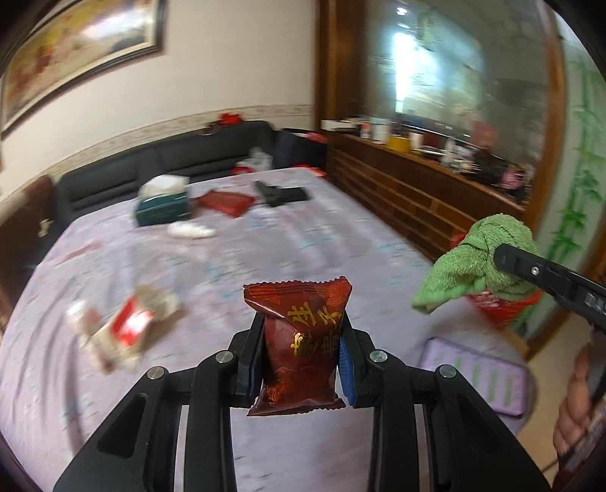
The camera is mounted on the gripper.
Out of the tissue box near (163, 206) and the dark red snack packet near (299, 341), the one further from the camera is the tissue box.
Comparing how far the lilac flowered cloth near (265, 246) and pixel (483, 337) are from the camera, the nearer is pixel (483, 337).
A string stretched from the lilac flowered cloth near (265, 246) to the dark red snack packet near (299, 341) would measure thirteen inches.
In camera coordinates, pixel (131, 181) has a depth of forty-seven inches.
